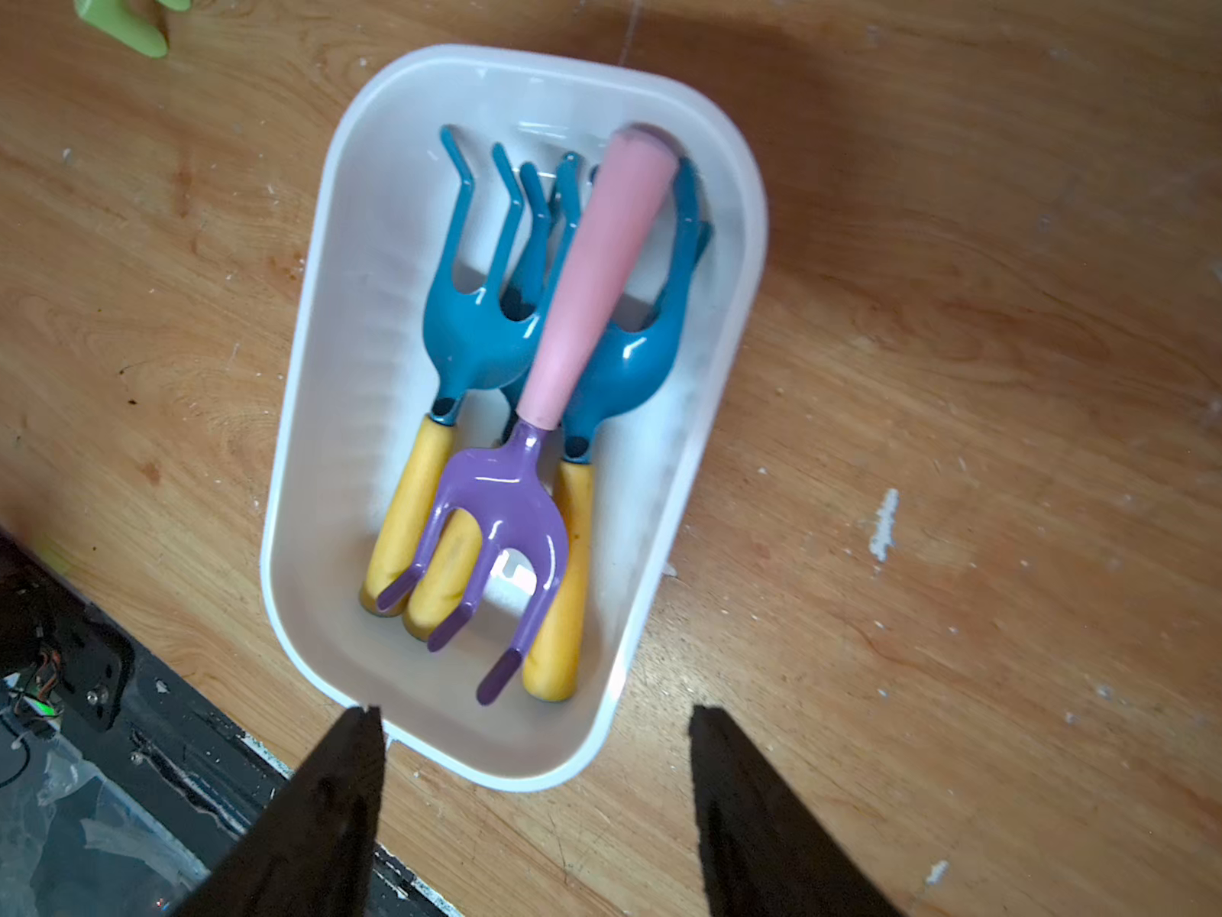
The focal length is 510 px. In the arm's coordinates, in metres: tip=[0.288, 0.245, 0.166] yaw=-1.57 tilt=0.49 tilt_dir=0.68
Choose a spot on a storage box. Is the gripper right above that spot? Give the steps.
Storage box: at (360, 319)
Spot straight below the gripper: (628, 582)
Gap right in the image ≈ -0.127 m
Gap up in the image ≈ 0.092 m
Image right, in the arm's axes = (cos(yaw), sin(yaw)) = (cos(-1.57), sin(-1.57)) = (0.001, -1.000)
Image up, in the arm's axes = (-sin(yaw), cos(yaw)) = (1.000, 0.001)
Move = gap right × image right + gap up × image up = -0.127 × (0.001, -1.000) + 0.092 × (1.000, 0.001) = (0.092, 0.127) m
Goal = tip + move = (0.288, 0.245) + (0.092, 0.127) = (0.380, 0.372) m
Length of the move = √(0.092² + 0.127²) = 0.157 m
Lined up (within 0.02 m)? 0.157 ≥ 0.02, so no
